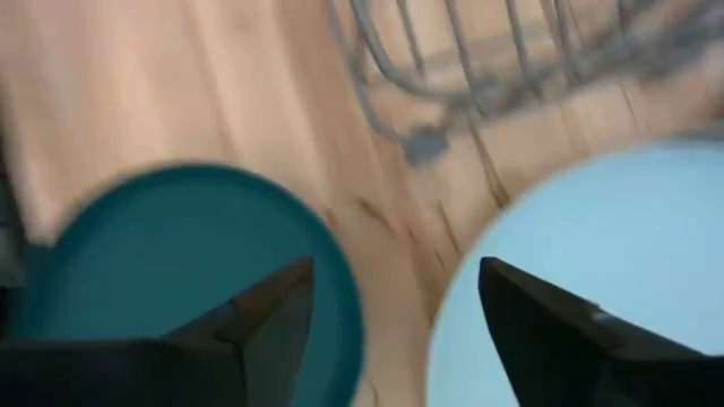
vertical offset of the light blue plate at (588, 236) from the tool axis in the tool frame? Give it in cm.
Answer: 4.8cm down.
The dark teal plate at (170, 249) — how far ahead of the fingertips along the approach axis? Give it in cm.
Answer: Around 11.4cm.
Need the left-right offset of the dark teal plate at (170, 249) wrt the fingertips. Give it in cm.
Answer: 13.6cm left.
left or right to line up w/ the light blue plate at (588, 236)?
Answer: Right.
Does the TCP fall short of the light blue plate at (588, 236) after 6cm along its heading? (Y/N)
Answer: Y.
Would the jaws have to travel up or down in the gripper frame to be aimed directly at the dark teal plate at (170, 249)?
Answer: Down.
